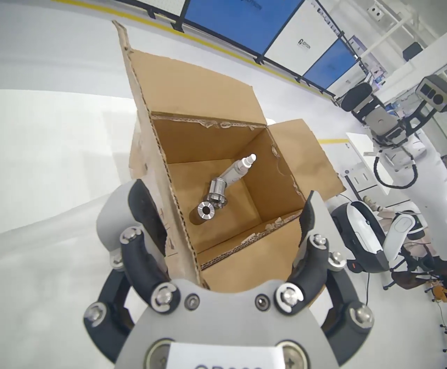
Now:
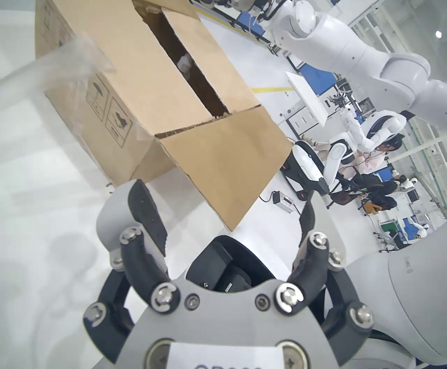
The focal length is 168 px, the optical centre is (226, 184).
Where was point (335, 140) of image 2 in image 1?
[402, 209]
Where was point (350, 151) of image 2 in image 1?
[420, 225]
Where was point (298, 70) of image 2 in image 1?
[364, 122]
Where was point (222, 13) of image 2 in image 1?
[289, 71]
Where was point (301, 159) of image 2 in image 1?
[356, 224]
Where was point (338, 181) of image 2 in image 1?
[402, 258]
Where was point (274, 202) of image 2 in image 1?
hidden
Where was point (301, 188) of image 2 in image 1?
[353, 257]
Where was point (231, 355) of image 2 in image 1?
on the gripper
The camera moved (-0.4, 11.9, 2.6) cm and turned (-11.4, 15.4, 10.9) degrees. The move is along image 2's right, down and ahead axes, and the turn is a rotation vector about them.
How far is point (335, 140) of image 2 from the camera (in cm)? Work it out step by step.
Same point in image 1: (402, 209)
Lens distortion: too large to triangulate
Estimated depth ~ 181.3 cm
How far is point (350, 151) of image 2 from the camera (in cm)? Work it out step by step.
Same point in image 1: (420, 225)
Lens distortion: too large to triangulate
Estimated depth ~ 172.2 cm
